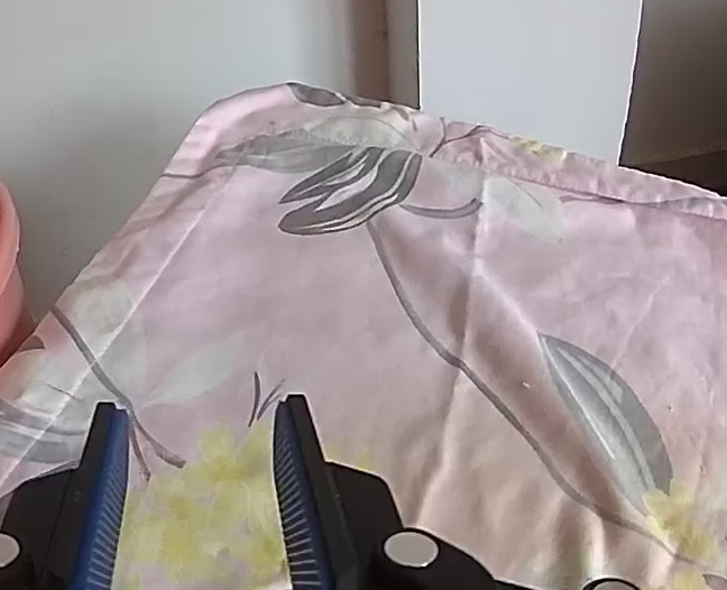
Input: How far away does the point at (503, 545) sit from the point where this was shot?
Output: 0.218 meters or so.
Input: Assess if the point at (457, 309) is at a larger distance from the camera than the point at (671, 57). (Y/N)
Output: N.
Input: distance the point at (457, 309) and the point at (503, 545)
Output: Looks like 0.110 meters.
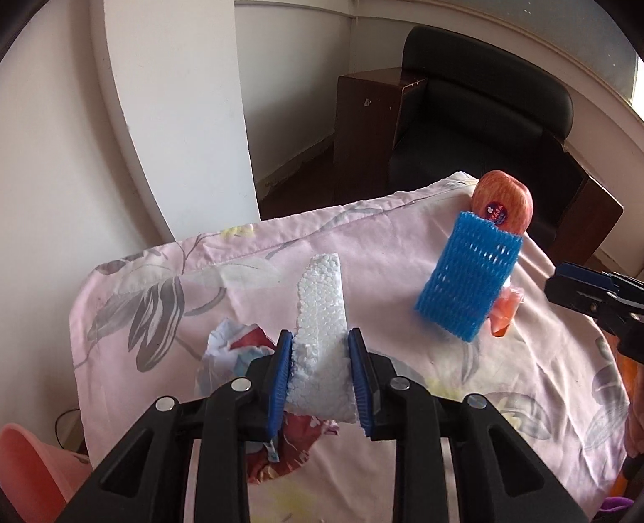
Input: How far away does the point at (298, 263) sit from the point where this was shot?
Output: 0.216 meters or so.
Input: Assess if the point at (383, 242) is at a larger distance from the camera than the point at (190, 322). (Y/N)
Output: Y.
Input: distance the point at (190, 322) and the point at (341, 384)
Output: Looks like 0.136 meters.
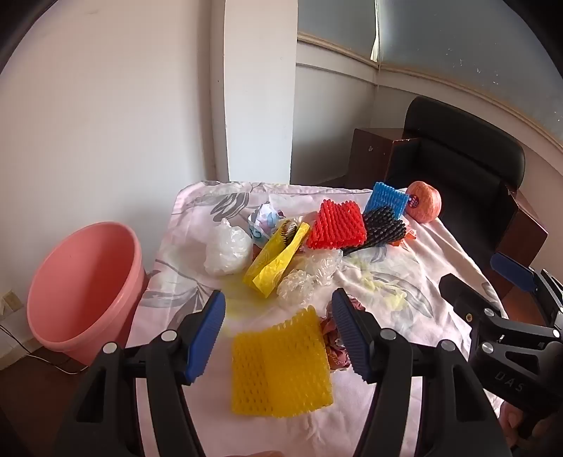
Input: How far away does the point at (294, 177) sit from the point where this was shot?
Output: 1.226 meters or so.
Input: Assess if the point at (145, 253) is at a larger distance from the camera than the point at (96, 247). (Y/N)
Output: Y.
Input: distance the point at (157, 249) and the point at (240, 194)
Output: Looks like 0.554 meters.
